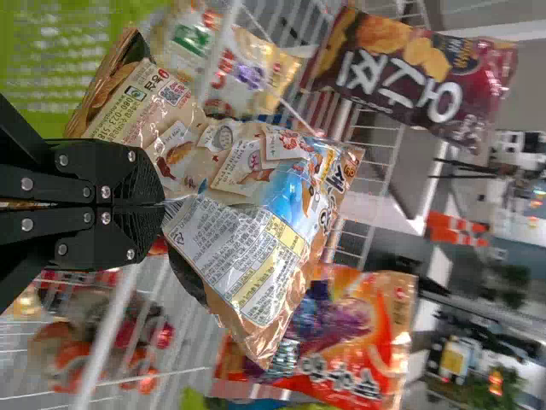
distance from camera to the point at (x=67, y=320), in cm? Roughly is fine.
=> 49 centimeters
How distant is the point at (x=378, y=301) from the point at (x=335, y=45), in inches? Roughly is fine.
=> 13 inches
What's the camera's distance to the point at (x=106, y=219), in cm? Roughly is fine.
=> 13 centimeters
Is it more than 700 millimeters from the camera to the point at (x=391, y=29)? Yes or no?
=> no
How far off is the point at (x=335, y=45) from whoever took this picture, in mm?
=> 432 millimeters
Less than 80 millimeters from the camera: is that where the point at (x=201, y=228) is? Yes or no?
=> no
